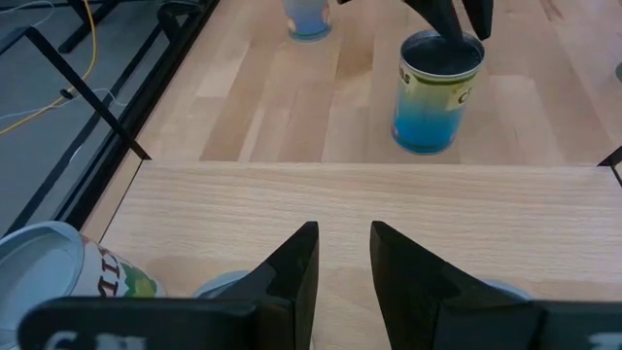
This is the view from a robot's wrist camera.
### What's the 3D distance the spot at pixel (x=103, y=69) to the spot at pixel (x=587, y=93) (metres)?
Roughly 2.529 m.

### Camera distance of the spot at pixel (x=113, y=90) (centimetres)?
That's 192.3 cm.

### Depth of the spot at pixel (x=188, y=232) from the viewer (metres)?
Around 0.253 m.

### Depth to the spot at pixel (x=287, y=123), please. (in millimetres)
That's 375 mm.

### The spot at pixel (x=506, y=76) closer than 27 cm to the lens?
Nope.

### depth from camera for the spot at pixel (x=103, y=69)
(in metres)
It's about 2.089 m away.

